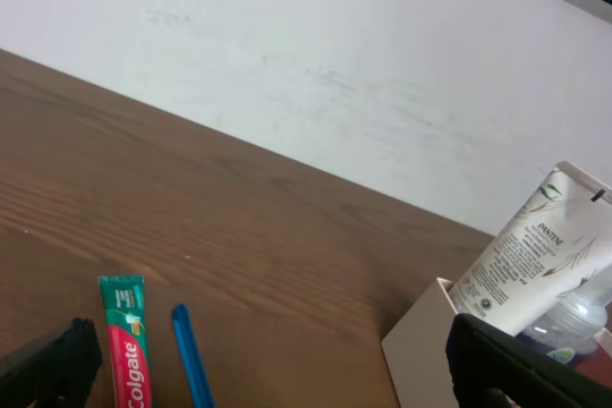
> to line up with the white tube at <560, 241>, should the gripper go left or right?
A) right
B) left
A
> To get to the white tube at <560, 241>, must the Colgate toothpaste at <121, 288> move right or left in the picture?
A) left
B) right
B
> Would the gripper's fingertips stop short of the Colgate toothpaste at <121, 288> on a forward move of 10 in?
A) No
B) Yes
A
